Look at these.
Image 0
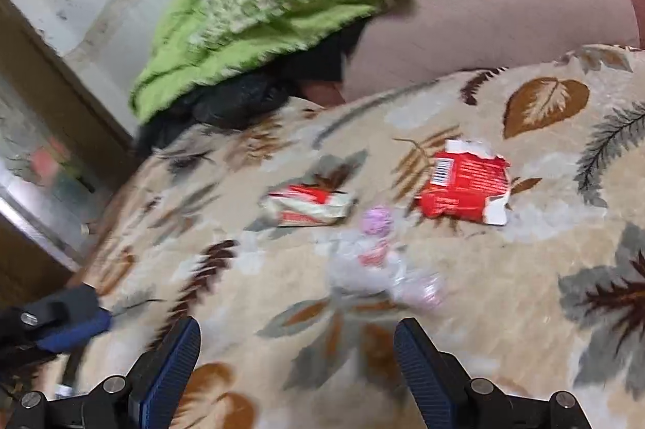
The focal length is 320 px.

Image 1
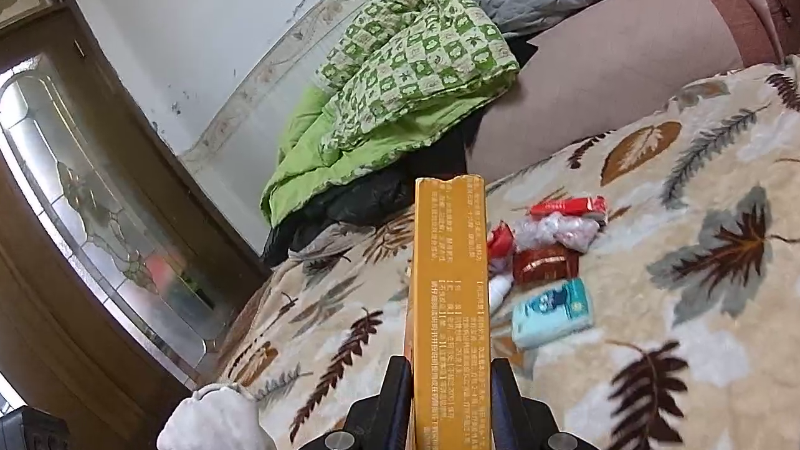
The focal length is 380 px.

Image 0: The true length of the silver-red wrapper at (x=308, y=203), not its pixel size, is 4 inches.
